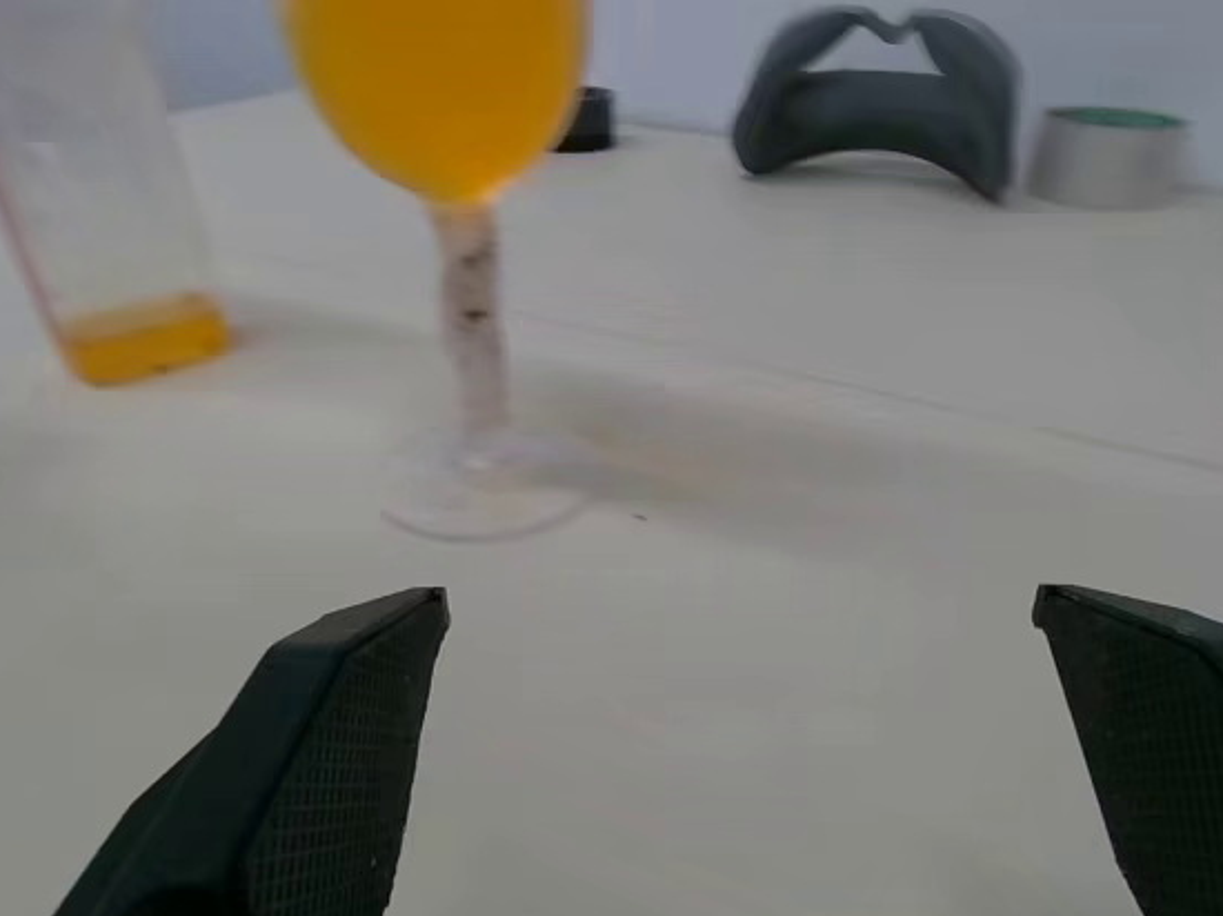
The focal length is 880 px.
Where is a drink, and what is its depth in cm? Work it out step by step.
Position in the image: (450, 94)
Edge pixels: (316, 103), (572, 103)
Size in the image = 572 - 316 = 256 px
Physical size ≈ 5.7 cm
Distance from the camera = focal length × physical size / size in the image = 880 × 5.7 / 256 = 19.6 cm
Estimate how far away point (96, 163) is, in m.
0.296
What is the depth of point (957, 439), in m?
0.289
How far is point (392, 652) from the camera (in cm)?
8.4
